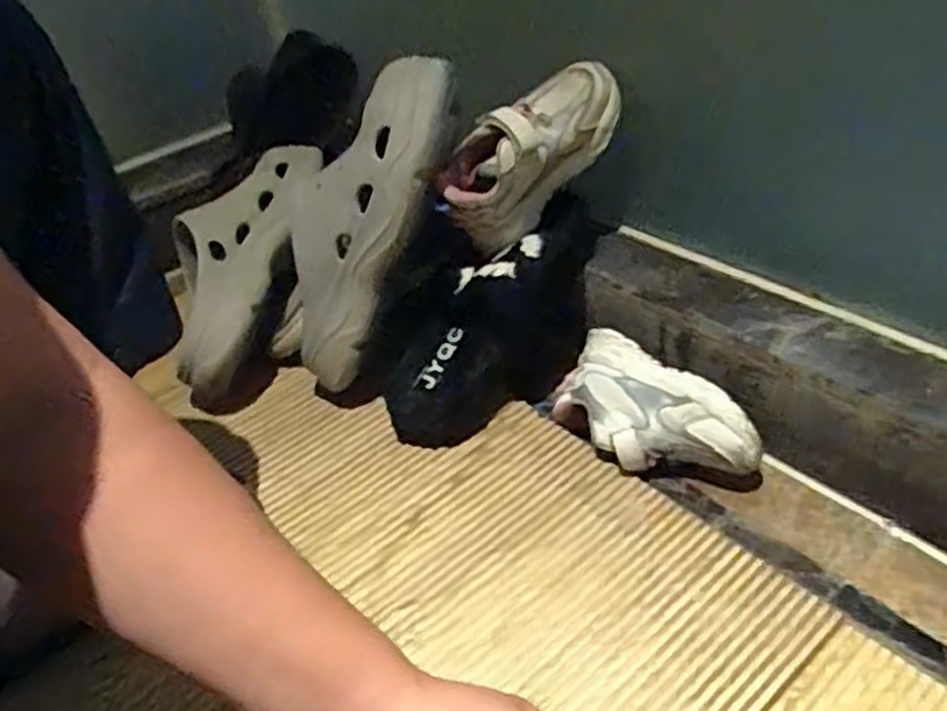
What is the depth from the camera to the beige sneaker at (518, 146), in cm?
65.5
